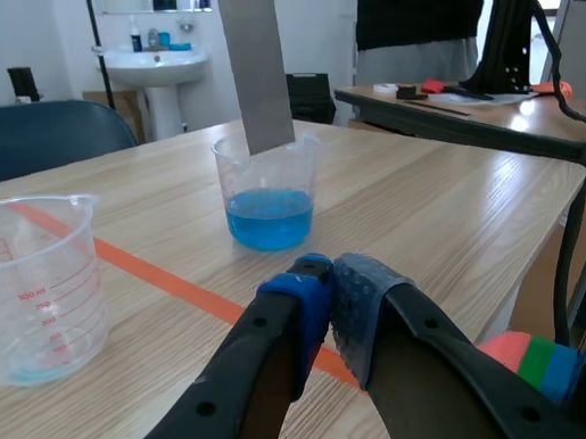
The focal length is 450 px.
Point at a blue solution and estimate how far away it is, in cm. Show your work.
Location: (269, 218)
Edges: (228, 218), (311, 218)
Apparent span = 311 − 228 = 83 px
True span ≈ 7.2 cm
Depth = focal length × true span ÷ apparent span = 450 × 7.2 ÷ 83 = 39.0 cm
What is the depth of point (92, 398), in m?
0.249
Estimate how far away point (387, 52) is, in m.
1.418
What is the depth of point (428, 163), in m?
0.618
